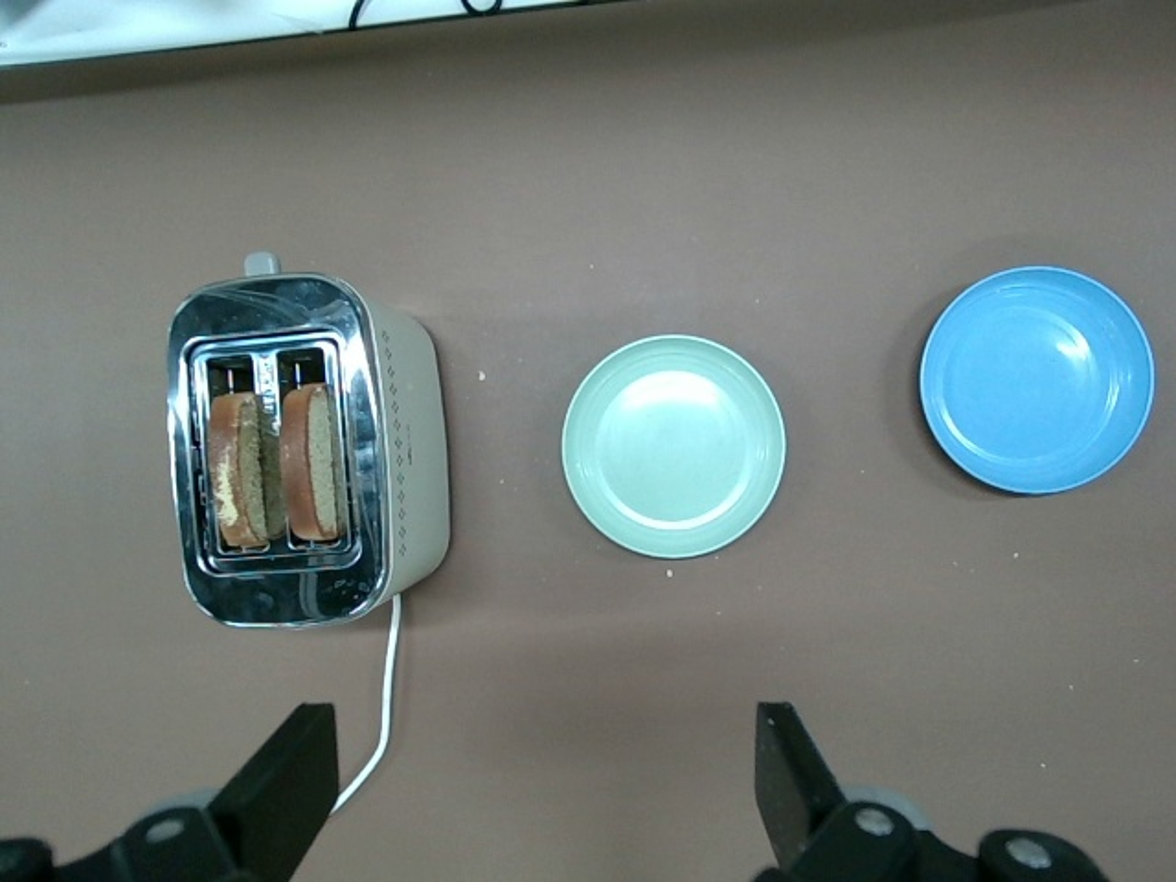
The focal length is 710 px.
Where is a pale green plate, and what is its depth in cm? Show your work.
Position in the image: (675, 445)
Edge pixels: (563, 447), (785, 447)
Size in pixels = 785 − 563 = 222 px
Real size ≈ 19.8 cm
Distance from the camera = focal length × real size / size in pixels = 710 × 19.8 / 222 = 63.3 cm
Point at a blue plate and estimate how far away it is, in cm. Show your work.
Position in the image: (1039, 372)
Edge pixels: (1037, 267), (1037, 493)
Size in pixels = 493 − 267 = 226 px
Real size ≈ 19.7 cm
Distance from the camera = focal length × real size / size in pixels = 710 × 19.7 / 226 = 61.9 cm
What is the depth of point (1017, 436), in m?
0.63
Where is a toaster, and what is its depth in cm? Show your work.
Position in the image: (271, 331)
Edge pixels: (296, 275), (321, 623)
Size in pixels = √((321 − 296)² + (623 − 275)²) = 349 px
Real size ≈ 24.4 cm
Distance from the camera = focal length × real size / size in pixels = 710 × 24.4 / 349 = 49.6 cm
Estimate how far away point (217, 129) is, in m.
0.68
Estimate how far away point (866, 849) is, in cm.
9.8
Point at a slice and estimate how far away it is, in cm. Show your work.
Position in the image: (313, 482)
Edge pixels: (307, 385), (314, 541)
Size in pixels = √((314 − 307)² + (541 − 385)²) = 156 px
Real size ≈ 10.3 cm
Distance from the camera = focal length × real size / size in pixels = 710 × 10.3 / 156 = 46.9 cm
